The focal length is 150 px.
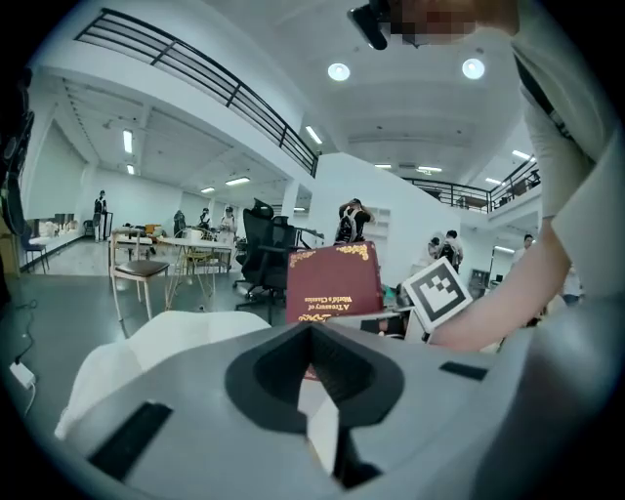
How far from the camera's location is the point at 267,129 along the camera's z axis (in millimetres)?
2552

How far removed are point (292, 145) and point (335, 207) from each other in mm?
1970

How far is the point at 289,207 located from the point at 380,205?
7.055 feet

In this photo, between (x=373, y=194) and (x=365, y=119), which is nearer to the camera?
(x=373, y=194)

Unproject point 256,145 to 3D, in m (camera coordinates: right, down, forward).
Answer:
(-1.035, -1.942, 2.303)

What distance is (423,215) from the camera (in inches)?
111.11

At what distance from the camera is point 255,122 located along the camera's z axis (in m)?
2.315

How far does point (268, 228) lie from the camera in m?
1.610

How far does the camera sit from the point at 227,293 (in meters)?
1.629

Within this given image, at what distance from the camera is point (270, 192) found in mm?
5197

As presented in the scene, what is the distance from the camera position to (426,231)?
9.182ft

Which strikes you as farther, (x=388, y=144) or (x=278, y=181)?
(x=388, y=144)

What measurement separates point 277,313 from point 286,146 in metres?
3.635

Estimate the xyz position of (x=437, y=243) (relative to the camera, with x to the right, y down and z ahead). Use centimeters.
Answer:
(275.3, -15.3, 266.2)

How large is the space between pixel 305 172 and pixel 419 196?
2.908 metres

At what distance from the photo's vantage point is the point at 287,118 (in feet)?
9.909

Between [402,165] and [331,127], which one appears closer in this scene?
[331,127]

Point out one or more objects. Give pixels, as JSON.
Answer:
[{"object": "book", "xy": [333, 283]}, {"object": "seat", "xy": [146, 353]}]
